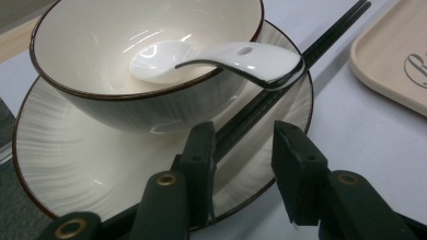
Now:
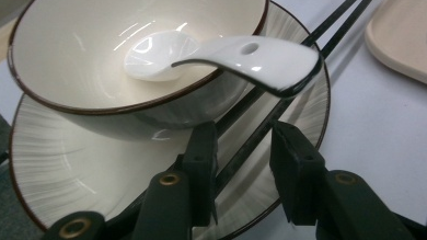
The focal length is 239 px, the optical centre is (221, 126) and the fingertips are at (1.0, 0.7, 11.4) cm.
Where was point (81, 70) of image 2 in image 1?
[91, 66]
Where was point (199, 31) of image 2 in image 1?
[201, 41]
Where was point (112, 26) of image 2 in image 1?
[124, 31]
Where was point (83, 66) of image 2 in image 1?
[93, 62]
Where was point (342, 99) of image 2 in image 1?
[325, 112]
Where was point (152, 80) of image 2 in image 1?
[154, 82]
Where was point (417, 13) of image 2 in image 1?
[396, 43]
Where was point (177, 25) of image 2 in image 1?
[182, 36]
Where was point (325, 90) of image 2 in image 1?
[309, 100]
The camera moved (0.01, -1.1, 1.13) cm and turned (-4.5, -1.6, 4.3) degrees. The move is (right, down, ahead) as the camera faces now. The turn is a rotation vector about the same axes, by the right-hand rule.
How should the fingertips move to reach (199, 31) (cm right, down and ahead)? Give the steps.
Match in image 1: (201, 41)
Lens distortion: small
Corrected for the turn = (201, 41) rotated by (4.5, 1.6, -4.3) degrees = (200, 21)
Disparity in y = 21 - 31 = -10 px
Pixels from centre = 21 - 126 = -105 px
Depth = (focal length * move down - pixels from centre * move ahead) / disparity = (239 * (-1.1) - (-105) * 1.13) / (-10) = (-262.9 - (-118.65)) / (-10) = -144.25 / (-10) = 14.4 cm
Right of the camera = (x - centre x) * depth / focal length = (199 - 221) * 14.4 / 239 = -1.3 cm
Down from the camera = (y - centre y) * depth / focal length = (31 - 126) * 14.4 / 239 = -5.7 cm
From the fingertips = (right, down, depth) - fingertips = (-1.3, -5.7, 14.4) - (1.0, 0.7, 11.4) = (-2.3, -6.4, 3.0) cm
If I closed now, would that point be between the fingertips? no
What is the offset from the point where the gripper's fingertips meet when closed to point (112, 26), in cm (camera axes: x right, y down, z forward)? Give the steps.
Match in image 1: (124, 31)
Lens distortion: small
Corrected for the turn = (124, 31) rotated by (4.5, 1.6, -4.3) degrees = (121, 17)
Disparity in x = 121 - 112 = 9 px, too small to triangulate
Estimated depth ~ 14.3 cm
Right of the camera = (x - centre x) * depth / focal length = (112 - 221) * 14.3 / 239 = -6.5 cm
Down from the camera = (y - centre y) * depth / focal length = (26 - 126) * 14.3 / 239 = -6.0 cm
From the fingertips = (right, down, depth) - fingertips = (-6.5, -6.0, 14.3) - (1.0, 0.7, 11.4) = (-7.5, -6.7, 2.9) cm
If I closed now, would that point be between the fingertips? no
